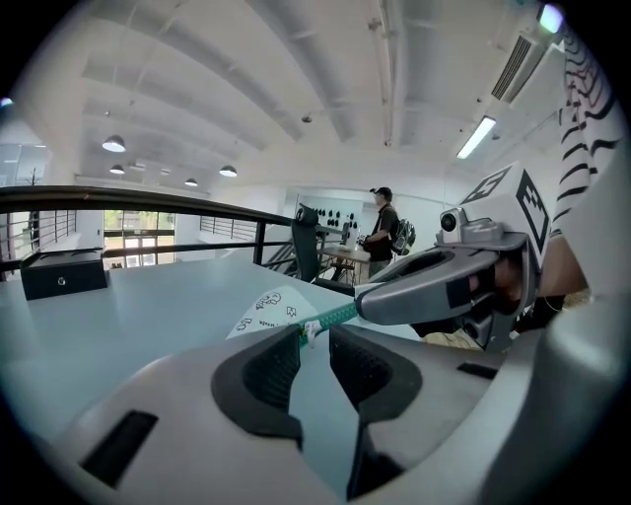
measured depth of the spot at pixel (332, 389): 16.1 centimeters.
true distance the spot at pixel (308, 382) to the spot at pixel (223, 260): 65.6 centimeters.
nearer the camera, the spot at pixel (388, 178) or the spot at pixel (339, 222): The spot at pixel (388, 178).
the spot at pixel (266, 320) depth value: 21.1 centimeters.
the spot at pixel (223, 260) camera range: 64.8 centimeters.
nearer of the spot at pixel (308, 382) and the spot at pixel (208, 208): The spot at pixel (308, 382).
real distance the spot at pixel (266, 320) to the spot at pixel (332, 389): 13.8 centimeters.
